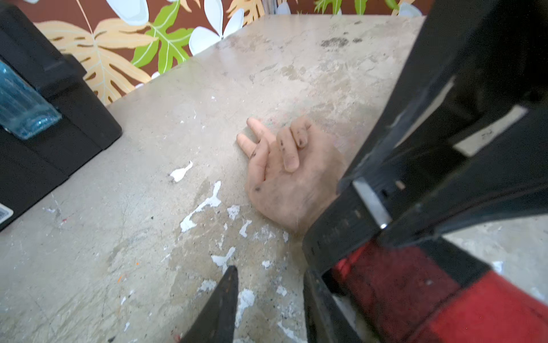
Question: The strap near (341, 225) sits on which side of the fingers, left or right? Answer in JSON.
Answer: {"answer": "right"}

